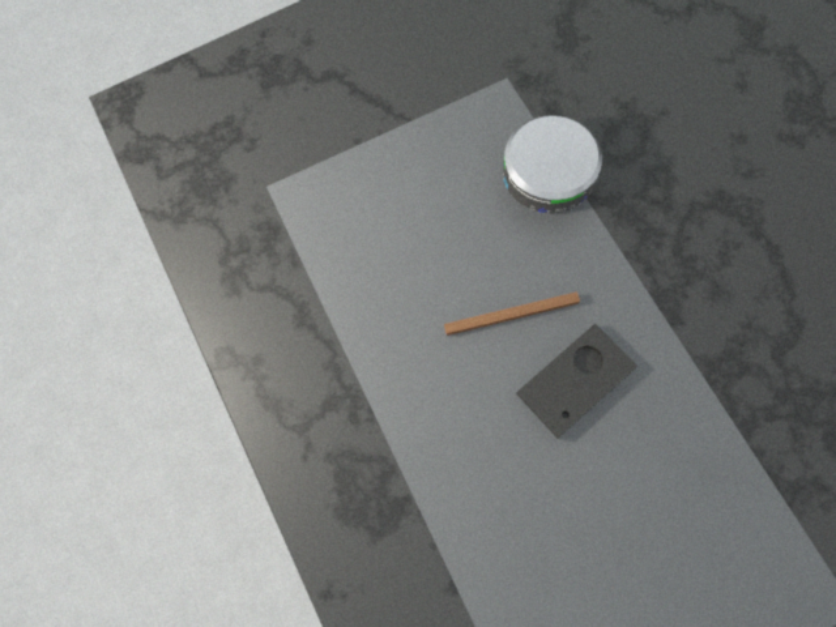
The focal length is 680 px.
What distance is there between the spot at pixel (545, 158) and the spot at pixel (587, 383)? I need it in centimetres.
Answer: 19.8
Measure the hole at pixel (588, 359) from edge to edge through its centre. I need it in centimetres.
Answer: 2.5
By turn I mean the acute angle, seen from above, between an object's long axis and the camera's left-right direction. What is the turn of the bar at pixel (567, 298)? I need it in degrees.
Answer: 13
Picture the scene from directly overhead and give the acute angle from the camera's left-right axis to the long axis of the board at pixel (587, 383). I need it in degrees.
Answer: 40
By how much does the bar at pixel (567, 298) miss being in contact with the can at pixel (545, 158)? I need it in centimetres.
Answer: 7.7
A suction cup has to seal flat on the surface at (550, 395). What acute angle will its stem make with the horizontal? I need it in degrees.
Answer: 90
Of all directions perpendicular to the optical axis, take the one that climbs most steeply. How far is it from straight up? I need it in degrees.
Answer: 71
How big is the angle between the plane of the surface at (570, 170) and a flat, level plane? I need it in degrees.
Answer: 0
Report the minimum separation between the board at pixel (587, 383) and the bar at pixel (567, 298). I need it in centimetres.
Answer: 2.3
